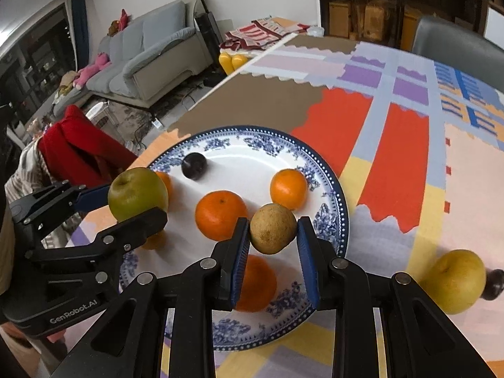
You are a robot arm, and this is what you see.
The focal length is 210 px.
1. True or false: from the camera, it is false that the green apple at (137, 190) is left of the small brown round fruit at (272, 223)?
false
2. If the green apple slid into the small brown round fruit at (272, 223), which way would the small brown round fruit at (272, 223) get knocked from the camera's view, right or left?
right
